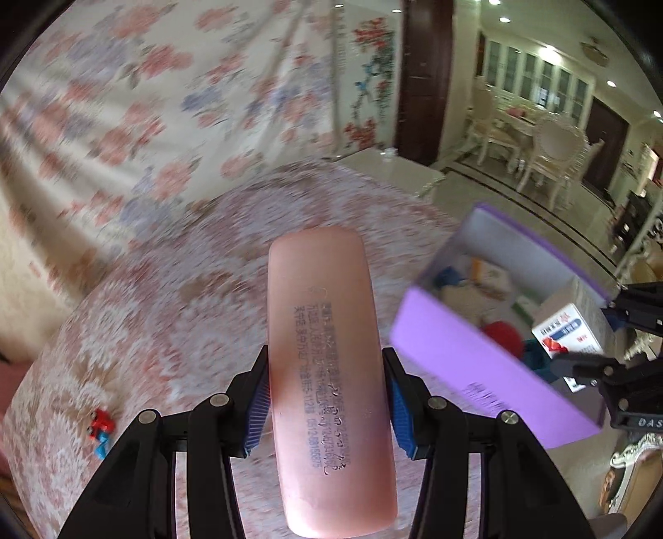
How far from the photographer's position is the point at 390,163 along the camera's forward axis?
1.138 meters

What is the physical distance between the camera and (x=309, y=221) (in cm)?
48.0

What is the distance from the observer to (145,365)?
0.301m

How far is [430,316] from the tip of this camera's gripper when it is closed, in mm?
141

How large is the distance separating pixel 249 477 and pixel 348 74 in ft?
4.435

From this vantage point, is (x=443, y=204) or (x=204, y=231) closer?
(x=204, y=231)

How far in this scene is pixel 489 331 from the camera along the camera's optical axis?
281 mm

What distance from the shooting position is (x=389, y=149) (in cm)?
111.5

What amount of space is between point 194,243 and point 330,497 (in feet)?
1.636

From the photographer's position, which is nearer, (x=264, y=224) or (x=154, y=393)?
(x=154, y=393)

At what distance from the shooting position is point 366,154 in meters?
1.210

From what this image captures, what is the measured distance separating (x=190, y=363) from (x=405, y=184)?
1.031 meters

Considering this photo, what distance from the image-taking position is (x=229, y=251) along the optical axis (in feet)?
1.433

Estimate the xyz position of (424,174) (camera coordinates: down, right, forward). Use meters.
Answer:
(-0.536, 0.459, 1.070)

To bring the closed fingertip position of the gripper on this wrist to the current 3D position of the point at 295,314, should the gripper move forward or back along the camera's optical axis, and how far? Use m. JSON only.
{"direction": "back", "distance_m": 0.030}

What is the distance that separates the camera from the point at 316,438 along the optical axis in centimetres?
8.0

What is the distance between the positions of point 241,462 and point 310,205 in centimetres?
47.0

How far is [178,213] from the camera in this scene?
680 millimetres

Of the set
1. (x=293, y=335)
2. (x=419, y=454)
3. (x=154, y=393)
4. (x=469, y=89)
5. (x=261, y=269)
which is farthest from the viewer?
(x=469, y=89)

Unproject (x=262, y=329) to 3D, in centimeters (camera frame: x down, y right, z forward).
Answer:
(5.7, -8.8, 33.8)

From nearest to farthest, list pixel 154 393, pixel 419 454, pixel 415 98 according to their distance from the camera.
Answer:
pixel 419 454 < pixel 154 393 < pixel 415 98

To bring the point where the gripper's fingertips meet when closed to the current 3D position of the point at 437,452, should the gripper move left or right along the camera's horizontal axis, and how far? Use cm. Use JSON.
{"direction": "right", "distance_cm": 2.9}

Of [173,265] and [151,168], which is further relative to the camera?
[151,168]

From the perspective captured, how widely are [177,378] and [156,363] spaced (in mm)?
50

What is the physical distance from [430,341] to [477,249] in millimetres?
239

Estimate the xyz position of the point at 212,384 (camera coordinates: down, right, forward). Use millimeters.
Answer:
(124, -147, 287)

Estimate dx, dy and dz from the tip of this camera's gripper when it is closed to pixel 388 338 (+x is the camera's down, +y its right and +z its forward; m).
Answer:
(0.032, 0.080, 0.193)
